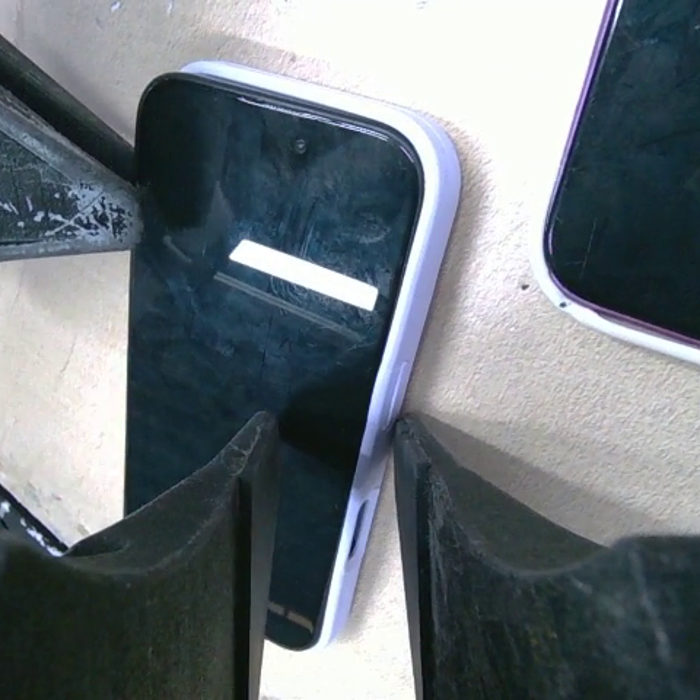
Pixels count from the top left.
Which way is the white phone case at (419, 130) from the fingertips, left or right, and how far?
Something like 0.016 meters to the right.
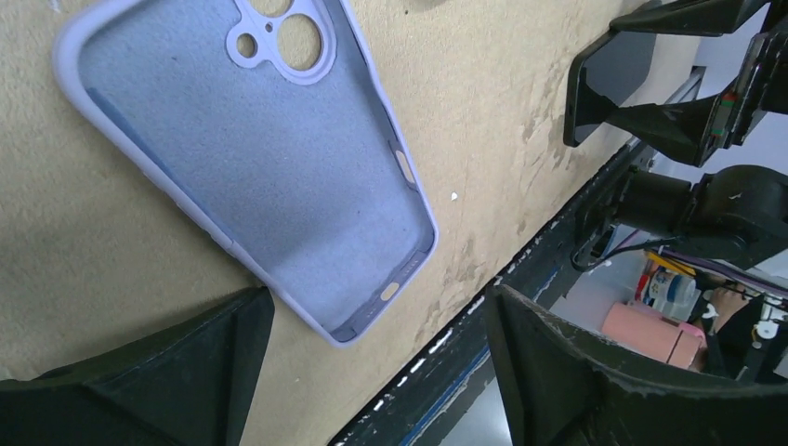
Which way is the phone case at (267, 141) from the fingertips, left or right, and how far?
Something like 0.036 meters to the left.
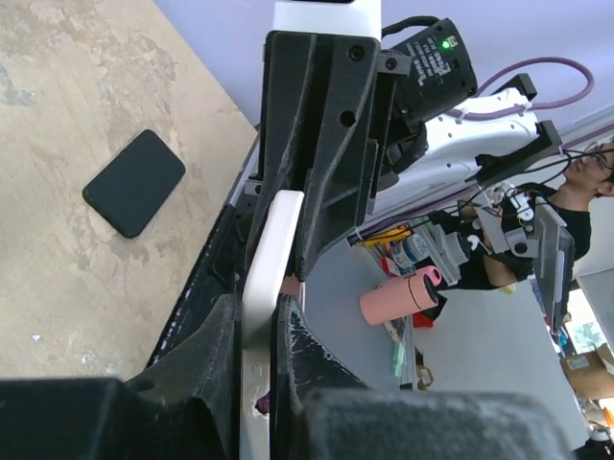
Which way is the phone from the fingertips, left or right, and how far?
Something like 0.159 meters to the left.
